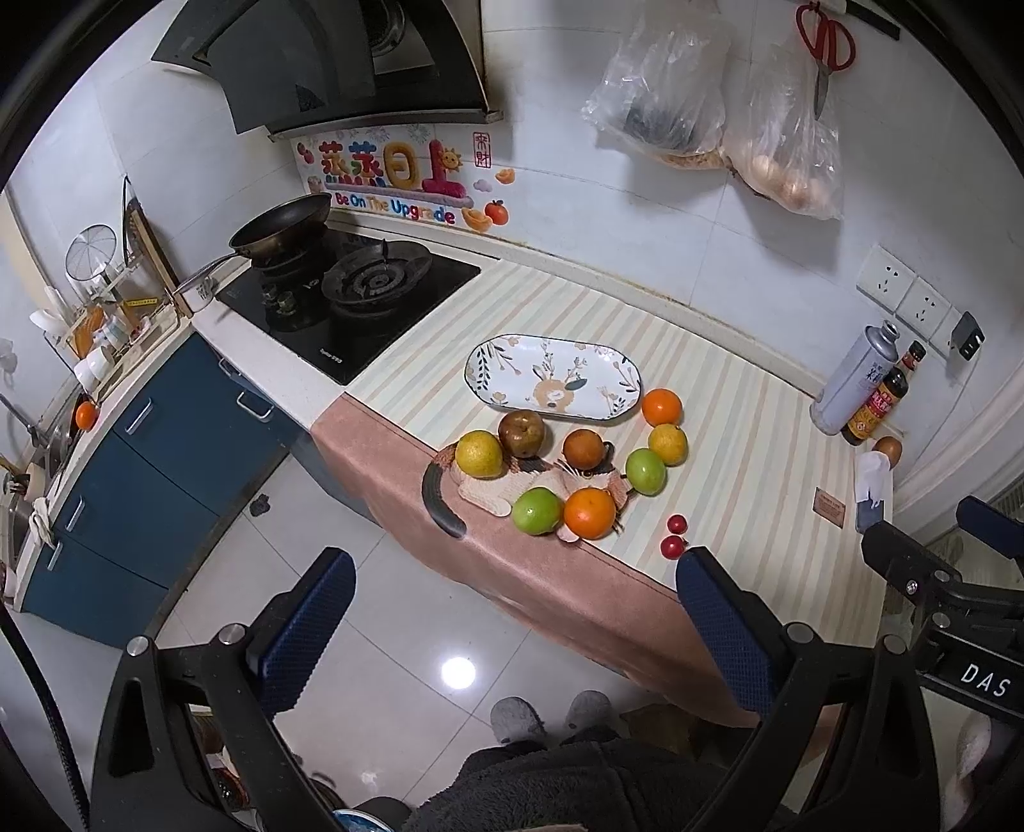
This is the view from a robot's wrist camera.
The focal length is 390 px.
<question>How far off is the orange at (x=588, y=512) from whoever took this picture? I need it in m. Number only.</question>
<answer>0.463</answer>
<question>So how long's the white floral plate at (x=574, y=379)? I need it in m. Number only.</question>
<answer>0.281</answer>
<question>If you measured from the camera, would the brown fruit at (x=520, y=429) or the black gas stove at (x=339, y=299) be closer?</question>
<answer>brown fruit</answer>
<question>What gripper opening do I need for the orange at (x=588, y=512)? I need it in m. Number only.</question>
<answer>0.065</answer>
<question>the brown fruit at (x=520, y=429) broader than 0.1 metres
(yes/no)</question>
<answer>No</answer>
<question>Can you tell how far the white floral plate at (x=574, y=379) is from the camera? I need it in m. Number only.</question>
<answer>0.626</answer>
